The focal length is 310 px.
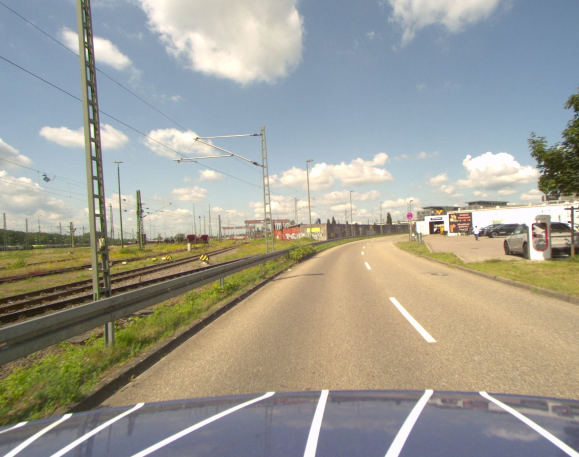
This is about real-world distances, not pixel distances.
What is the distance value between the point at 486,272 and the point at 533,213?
1968 inches

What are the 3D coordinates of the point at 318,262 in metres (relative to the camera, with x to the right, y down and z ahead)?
(1.74, 1.94, 17.31)

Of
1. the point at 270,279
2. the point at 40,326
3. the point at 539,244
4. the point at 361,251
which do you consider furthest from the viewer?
the point at 361,251

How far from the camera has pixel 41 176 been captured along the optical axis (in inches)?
876

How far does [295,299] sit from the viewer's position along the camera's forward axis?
7936mm

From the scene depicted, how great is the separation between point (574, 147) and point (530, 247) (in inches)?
151

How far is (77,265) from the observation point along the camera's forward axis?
94.4 feet

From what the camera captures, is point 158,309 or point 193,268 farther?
point 193,268

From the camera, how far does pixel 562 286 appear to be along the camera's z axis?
23.1ft

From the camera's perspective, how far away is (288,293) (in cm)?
889

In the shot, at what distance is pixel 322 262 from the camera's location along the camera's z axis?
17.3 m

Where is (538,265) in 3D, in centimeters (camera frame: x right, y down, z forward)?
(891, 133, 997)

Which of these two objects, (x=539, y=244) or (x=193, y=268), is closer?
(x=539, y=244)

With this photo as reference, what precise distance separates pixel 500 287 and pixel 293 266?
29.9 ft

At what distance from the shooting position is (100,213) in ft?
23.6

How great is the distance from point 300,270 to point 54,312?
8512mm

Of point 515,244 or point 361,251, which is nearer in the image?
point 515,244

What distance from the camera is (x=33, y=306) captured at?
1037cm

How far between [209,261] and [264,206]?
1198cm

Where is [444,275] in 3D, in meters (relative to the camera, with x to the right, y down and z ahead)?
(5.80, 1.77, 10.78)

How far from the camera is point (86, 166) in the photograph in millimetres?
6896

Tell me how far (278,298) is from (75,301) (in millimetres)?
7475

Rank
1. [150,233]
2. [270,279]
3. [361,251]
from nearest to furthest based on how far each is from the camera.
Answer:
[270,279]
[361,251]
[150,233]
